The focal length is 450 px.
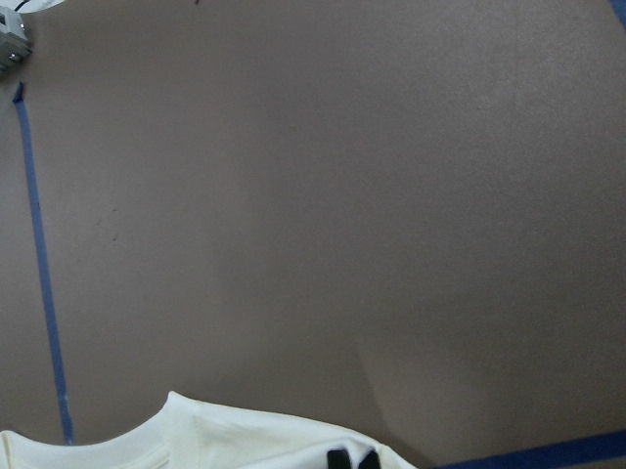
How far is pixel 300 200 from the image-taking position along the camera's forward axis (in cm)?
26.5

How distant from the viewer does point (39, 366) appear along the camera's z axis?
0.334 m

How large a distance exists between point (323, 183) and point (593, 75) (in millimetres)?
142

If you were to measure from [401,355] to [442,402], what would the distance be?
2.9 centimetres

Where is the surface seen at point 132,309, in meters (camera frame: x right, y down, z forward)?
(-0.123, 0.051, 0.305)

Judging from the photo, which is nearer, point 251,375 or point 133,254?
point 251,375

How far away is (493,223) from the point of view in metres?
0.220

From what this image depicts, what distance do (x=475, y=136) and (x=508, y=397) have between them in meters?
0.127

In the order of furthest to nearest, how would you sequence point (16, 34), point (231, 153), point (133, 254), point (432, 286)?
point (16, 34) > point (133, 254) > point (231, 153) > point (432, 286)

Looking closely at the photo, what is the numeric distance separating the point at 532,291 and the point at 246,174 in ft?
0.567

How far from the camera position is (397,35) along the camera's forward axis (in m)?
0.253

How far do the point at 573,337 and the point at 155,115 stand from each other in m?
0.288

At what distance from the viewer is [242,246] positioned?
277 mm

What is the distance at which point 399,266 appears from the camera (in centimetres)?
23.6

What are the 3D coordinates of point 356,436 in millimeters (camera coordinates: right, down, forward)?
(21, 103, 229)

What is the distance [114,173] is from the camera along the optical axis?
328mm

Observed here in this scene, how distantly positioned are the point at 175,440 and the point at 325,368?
0.350 feet

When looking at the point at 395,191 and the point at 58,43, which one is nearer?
the point at 395,191

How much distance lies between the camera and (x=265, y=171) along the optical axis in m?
0.277

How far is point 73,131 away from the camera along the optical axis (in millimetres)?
352

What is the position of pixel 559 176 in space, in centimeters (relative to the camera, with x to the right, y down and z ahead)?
(11.5, -2.7, 21.1)

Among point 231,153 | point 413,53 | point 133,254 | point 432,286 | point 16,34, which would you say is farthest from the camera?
point 16,34

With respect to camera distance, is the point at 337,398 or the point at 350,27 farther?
the point at 350,27
